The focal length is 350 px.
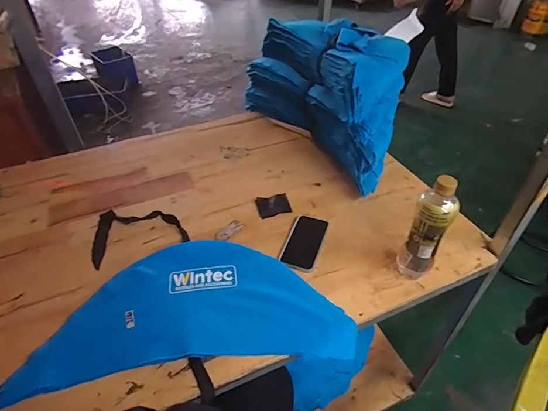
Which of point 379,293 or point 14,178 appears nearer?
point 379,293

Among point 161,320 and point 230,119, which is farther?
point 230,119

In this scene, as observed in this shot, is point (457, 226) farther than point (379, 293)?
Yes

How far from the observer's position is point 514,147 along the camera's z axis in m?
2.15

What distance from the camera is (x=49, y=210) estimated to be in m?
0.84

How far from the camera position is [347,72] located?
0.74 m

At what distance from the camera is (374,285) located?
2.186 ft

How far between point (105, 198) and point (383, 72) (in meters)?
0.71

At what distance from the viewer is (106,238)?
76.3 centimetres

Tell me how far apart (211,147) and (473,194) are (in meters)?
1.74

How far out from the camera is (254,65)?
1.08m

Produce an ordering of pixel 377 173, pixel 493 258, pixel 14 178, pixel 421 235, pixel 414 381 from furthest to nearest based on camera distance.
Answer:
1. pixel 414 381
2. pixel 14 178
3. pixel 377 173
4. pixel 493 258
5. pixel 421 235

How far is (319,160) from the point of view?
0.96m

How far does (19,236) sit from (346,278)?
2.328 ft

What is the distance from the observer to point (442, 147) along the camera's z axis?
2387mm

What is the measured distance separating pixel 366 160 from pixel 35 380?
0.71 metres

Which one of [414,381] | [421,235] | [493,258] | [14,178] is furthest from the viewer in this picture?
[414,381]

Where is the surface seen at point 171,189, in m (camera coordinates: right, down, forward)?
(-0.259, -0.041, 0.884)

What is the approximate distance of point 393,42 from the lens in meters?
0.86

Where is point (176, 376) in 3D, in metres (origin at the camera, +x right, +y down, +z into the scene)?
(-0.153, 0.268, 0.551)

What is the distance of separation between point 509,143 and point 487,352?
1447mm

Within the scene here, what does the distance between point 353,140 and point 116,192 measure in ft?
1.94

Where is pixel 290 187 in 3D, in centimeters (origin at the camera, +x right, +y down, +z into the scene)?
(4.1, -4.5, 88.9)
